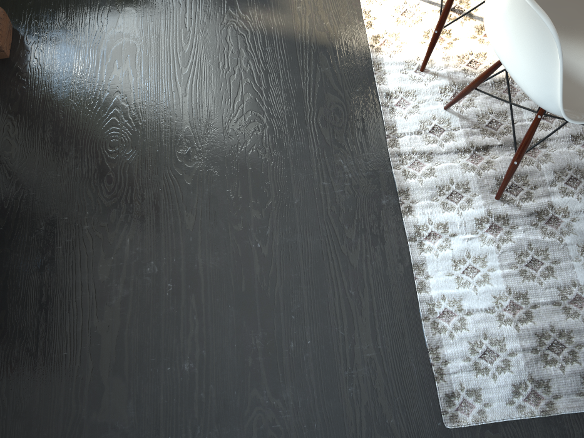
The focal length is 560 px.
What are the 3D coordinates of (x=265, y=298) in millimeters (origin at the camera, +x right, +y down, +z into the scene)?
(-84, 252, 1764)

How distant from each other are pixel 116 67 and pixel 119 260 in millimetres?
819

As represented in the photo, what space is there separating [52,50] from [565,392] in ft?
7.24

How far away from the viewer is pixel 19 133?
209 cm

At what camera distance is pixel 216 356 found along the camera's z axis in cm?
170

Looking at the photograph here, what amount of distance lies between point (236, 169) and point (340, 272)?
0.53 m

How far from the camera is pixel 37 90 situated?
7.12 ft

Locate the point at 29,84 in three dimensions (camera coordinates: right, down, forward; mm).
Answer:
(-1029, -527, 2184)

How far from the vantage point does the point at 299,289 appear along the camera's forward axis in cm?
177

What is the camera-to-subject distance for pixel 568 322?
5.44ft

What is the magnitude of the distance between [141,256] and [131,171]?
332 millimetres

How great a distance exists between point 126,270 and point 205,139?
547 mm

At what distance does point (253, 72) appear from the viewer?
2.13m

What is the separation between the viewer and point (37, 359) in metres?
1.73

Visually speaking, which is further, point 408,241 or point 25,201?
point 25,201

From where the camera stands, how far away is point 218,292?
178cm

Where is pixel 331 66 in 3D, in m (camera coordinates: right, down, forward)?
(0.15, -0.58, 2.12)

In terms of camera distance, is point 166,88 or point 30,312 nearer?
point 30,312

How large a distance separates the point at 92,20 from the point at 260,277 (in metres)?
1.34

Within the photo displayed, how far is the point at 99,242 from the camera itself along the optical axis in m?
1.88

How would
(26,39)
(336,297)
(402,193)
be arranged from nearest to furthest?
(336,297), (402,193), (26,39)

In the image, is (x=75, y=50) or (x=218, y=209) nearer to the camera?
(x=218, y=209)

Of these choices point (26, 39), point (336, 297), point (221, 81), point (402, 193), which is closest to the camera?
point (336, 297)
